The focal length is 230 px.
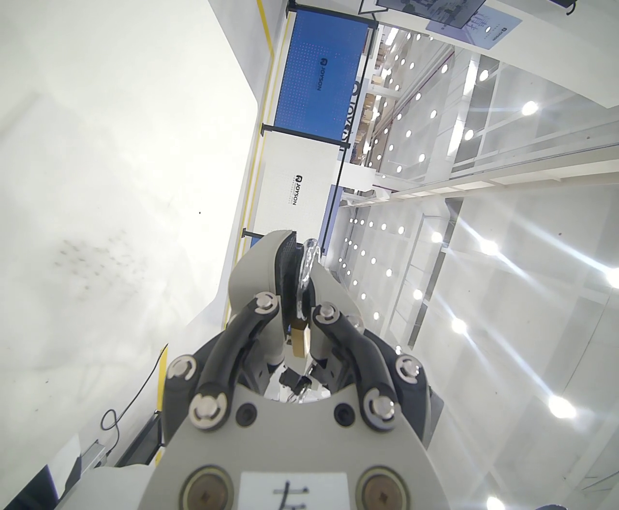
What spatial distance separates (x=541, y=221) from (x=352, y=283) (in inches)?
280.83

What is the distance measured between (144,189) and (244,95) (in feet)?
1.234

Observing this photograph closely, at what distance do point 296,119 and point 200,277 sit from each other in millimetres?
2977

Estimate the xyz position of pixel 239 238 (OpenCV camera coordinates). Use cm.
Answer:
(-86.9, -24.0, 325.5)

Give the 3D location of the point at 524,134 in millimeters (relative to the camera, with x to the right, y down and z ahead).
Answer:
(5570, -3016, 5329)

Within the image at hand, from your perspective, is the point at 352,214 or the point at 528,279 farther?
the point at 352,214

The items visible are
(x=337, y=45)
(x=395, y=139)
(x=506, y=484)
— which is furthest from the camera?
(x=395, y=139)

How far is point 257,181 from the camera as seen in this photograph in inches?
124.88

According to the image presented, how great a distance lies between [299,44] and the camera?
2682 mm

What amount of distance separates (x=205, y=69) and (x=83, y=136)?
244 mm

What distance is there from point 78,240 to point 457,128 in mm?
9773

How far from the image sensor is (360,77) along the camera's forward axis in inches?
108.31

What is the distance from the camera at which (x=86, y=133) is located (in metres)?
0.197

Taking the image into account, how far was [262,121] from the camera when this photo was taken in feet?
9.455

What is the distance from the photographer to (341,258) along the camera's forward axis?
11461 mm

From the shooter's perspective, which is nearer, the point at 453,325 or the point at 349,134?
the point at 349,134

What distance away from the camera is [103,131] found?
0.213 metres

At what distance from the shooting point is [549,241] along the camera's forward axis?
5.330 m

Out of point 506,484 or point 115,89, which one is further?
point 506,484

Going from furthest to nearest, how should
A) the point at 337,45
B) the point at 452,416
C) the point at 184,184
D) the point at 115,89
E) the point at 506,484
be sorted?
the point at 452,416 → the point at 506,484 → the point at 337,45 → the point at 184,184 → the point at 115,89

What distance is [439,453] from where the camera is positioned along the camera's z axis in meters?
6.085

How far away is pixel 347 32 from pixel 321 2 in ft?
1.414

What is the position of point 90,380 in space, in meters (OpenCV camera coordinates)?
(-0.272, 0.162, 0.280)
